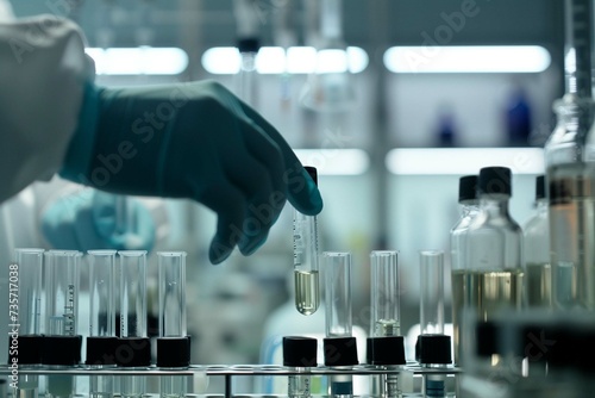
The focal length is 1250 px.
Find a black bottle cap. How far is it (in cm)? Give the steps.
Position in the image: (386, 350)
Opposite edges: (365, 350), (404, 350)
Apparent size = 404 - 365 = 39 px
Actual size ~ 2.6 cm
Distance = focal length * actual size / apparent size = 1250 * 2.6 / 39 = 83.3 cm
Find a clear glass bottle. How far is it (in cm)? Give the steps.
Position in the image: (459, 252)
Opposite edges: (455, 361), (467, 175)
Apparent size = sqrt((467 - 455)**2 + (361 - 175)**2) = 186 px
Actual size ~ 13.2 cm
Distance = focal length * actual size / apparent size = 1250 * 13.2 / 186 = 88.7 cm
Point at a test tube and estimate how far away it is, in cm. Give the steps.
Position in the image: (306, 259)
Opposite edges: (306, 166), (306, 313)
Apparent size = 313 - 166 = 147 px
Actual size ~ 10.8 cm
Distance = focal length * actual size / apparent size = 1250 * 10.8 / 147 = 91.8 cm
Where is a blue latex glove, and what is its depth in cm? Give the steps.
Position in the image: (192, 157)
Opposite edges: (82, 117), (320, 203)
Apparent size = sqrt((320 - 82)**2 + (203 - 117)**2) = 253 px
Actual size ~ 19.8 cm
Distance = focal length * actual size / apparent size = 1250 * 19.8 / 253 = 97.8 cm
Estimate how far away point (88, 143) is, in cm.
101.1
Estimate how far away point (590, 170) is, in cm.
81.2
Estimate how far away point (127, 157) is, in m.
1.006
